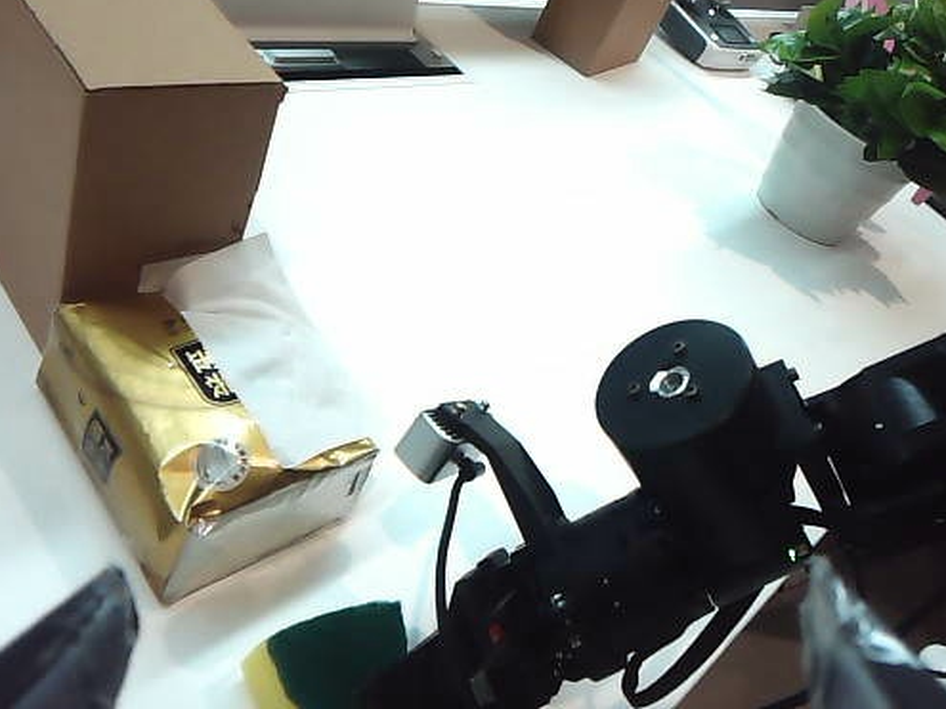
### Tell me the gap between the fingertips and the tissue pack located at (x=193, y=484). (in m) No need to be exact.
0.31

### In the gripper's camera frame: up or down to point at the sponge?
down

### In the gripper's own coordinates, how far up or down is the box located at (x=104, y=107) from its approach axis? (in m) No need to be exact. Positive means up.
-0.04

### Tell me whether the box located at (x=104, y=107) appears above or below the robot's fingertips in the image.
above

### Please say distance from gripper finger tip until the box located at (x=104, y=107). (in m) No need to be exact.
0.33

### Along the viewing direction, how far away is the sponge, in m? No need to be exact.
0.36

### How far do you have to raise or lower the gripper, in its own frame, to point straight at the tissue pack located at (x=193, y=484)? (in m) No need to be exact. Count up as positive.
-0.18

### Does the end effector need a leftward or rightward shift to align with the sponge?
left

